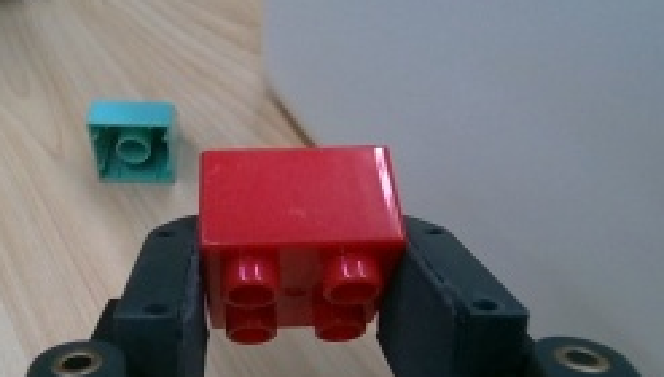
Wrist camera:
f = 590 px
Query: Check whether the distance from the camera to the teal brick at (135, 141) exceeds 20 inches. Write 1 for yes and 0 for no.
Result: 0
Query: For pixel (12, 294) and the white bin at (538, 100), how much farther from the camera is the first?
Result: 1.8 inches
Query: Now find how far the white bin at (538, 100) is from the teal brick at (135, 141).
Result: 6.0 inches
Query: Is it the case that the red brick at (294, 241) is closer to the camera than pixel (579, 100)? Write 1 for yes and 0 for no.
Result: 1
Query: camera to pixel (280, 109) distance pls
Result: 10.8 inches
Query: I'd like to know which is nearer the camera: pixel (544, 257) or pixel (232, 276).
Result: Pixel (232, 276)
